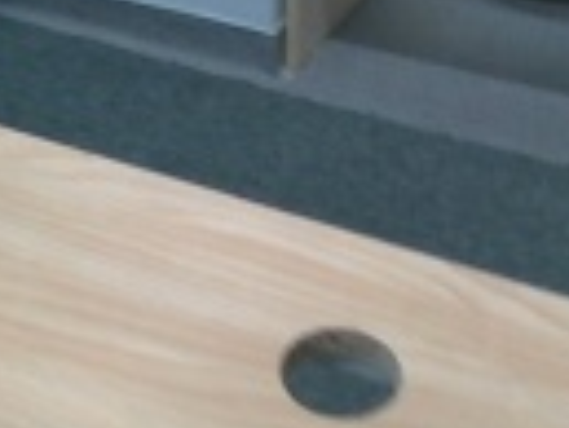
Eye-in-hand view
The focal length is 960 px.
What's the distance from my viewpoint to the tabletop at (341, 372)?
Roughly 40.2 centimetres.
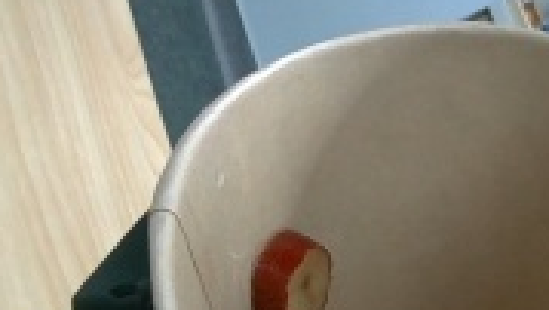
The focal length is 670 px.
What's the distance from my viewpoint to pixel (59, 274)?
Roughly 39.8 centimetres.
